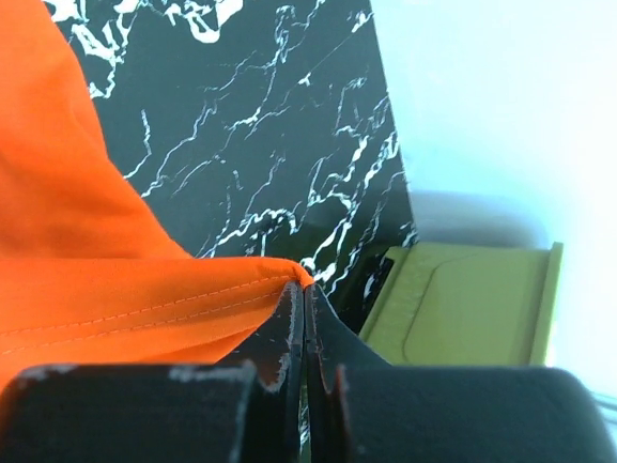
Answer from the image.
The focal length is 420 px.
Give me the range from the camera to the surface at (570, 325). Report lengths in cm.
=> 53.1 cm
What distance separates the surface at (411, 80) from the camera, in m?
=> 0.417 m
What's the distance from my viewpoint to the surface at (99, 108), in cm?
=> 18.4 cm
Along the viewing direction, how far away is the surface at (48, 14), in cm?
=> 15.8 cm
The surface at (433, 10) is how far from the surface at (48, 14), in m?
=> 0.312 m
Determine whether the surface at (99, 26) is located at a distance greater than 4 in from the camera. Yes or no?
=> yes
